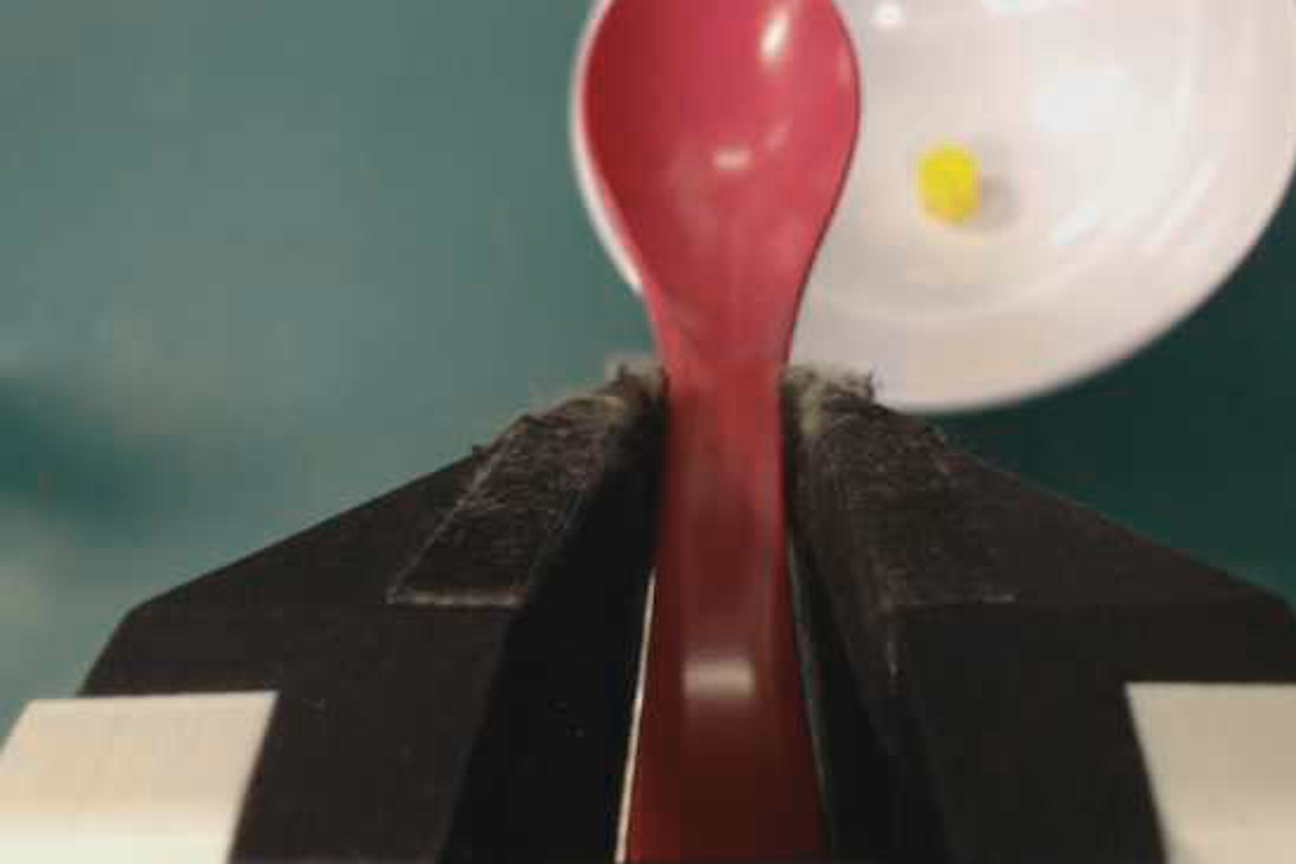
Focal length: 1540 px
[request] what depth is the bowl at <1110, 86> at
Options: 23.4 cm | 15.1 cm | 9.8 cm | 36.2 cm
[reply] 36.2 cm
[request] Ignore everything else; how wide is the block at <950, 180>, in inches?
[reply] 0.6 in
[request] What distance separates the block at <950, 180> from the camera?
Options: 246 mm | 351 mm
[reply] 351 mm
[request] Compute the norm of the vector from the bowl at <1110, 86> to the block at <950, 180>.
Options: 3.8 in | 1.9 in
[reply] 1.9 in
